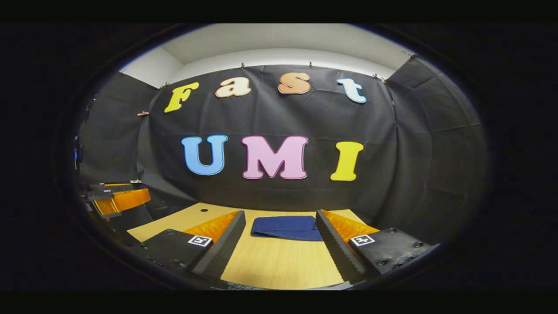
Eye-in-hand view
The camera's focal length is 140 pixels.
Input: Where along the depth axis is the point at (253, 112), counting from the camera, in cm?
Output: Roughly 63.3 centimetres from the viewpoint.
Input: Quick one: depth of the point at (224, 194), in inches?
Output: Approximately 27.5 inches.
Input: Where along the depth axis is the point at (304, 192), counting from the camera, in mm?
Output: 688 millimetres or so.
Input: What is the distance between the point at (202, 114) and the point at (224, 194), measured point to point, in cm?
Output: It comes to 51.5 centimetres.
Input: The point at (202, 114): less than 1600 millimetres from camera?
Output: yes
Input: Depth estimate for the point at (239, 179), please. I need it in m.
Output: About 0.684 metres.
